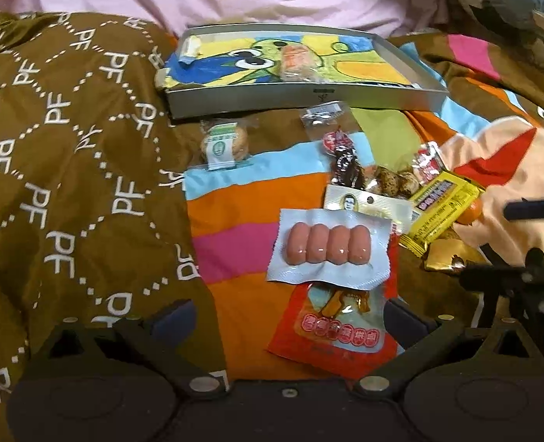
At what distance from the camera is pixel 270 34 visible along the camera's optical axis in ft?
1.43

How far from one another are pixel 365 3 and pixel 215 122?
0.45 metres

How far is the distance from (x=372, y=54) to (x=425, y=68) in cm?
10.9

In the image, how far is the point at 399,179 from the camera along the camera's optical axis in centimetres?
27.5

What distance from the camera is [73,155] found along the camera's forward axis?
0.633 ft

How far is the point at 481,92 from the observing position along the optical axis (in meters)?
0.34

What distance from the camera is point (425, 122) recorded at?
322 millimetres

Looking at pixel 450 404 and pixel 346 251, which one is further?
pixel 346 251

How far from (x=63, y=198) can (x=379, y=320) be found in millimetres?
244

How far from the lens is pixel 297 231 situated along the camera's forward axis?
22.0cm

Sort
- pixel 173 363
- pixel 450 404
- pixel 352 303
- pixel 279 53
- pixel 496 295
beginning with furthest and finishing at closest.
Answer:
1. pixel 279 53
2. pixel 352 303
3. pixel 496 295
4. pixel 173 363
5. pixel 450 404

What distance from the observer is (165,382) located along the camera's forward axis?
0.188 feet

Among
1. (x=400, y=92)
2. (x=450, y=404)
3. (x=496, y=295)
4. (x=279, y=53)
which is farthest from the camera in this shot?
(x=279, y=53)

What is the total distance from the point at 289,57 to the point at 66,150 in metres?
0.26

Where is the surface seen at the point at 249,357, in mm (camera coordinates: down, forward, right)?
(79, 156, -14)

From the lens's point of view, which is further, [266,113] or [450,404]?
[266,113]

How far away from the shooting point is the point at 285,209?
240mm

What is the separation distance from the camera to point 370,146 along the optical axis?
0.966 feet

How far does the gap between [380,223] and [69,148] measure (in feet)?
0.90

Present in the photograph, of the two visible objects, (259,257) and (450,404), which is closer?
(450,404)

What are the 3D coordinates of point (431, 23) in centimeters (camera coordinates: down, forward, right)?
(-45.6, 47.2, 35.3)

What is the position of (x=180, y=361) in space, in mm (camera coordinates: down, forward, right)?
(38, 69, -25)
